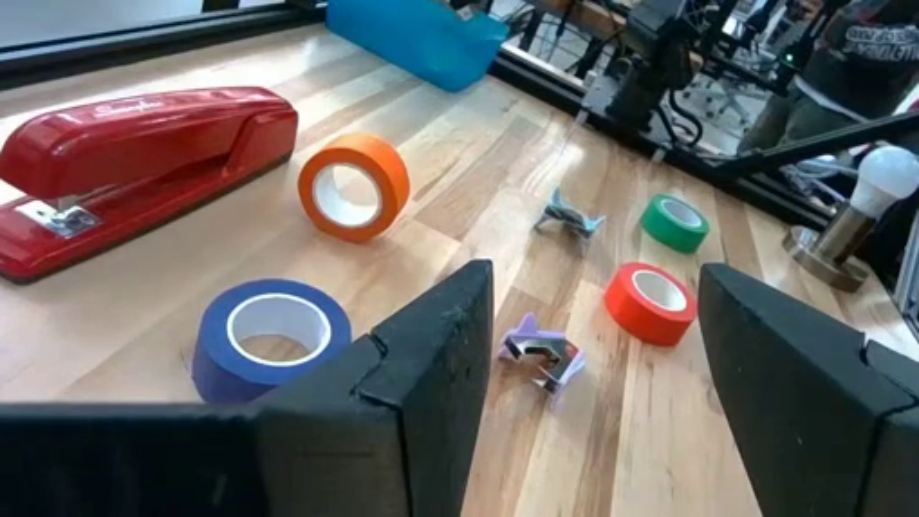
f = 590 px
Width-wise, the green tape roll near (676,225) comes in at 0.059 metres.
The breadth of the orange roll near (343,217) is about 0.068 metres.
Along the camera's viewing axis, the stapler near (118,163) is 0.269 metres out.
